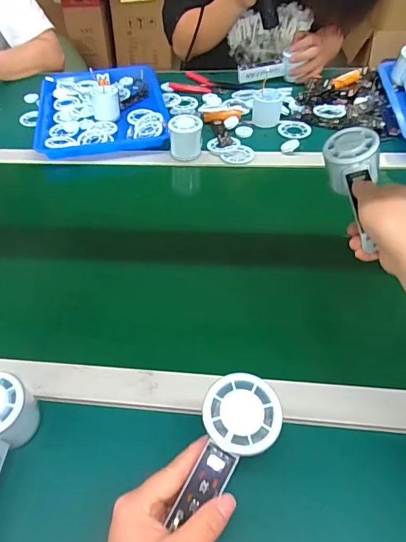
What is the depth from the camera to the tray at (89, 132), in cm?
84.8
